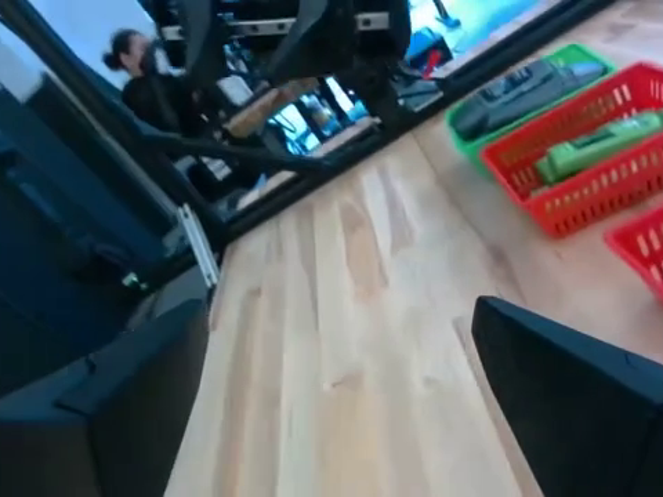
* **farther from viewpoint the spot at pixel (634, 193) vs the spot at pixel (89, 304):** The spot at pixel (89, 304)
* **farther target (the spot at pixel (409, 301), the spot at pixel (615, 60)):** The spot at pixel (615, 60)
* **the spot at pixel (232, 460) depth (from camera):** 407 millimeters
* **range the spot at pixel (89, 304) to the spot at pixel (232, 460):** 2292 millimeters
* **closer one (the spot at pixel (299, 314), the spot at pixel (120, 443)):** The spot at pixel (120, 443)
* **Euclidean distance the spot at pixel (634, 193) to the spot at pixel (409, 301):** 200 millimeters
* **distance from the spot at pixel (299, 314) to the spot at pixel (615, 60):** 471 millimeters
